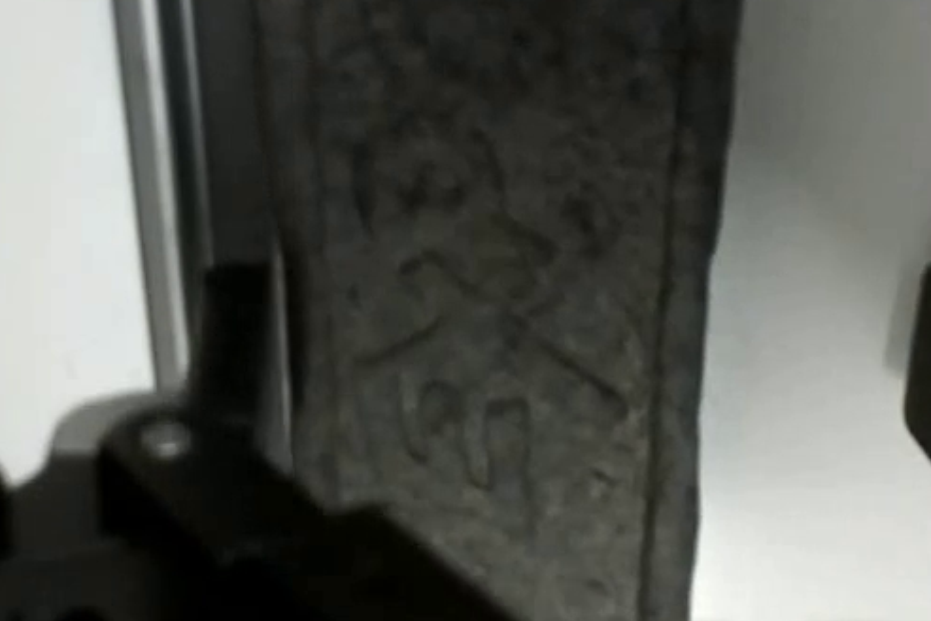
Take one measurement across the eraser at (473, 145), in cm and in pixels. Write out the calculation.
Real size ≈ 4.7 cm
Edge pixels: (269, 145), (722, 145)
Size in pixels = 722 - 269 = 453 px
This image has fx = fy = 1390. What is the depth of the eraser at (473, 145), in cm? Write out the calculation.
Depth = focal length × real size / size in pixels = 1390 × 4.7 / 453 = 14.4 cm
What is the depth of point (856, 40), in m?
0.167
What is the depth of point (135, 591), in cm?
11.5
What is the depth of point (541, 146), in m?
0.142
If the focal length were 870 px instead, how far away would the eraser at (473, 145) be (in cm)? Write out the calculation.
Depth = focal length × real size / size in pixels = 870 × 4.7 / 453 = 9.0 cm
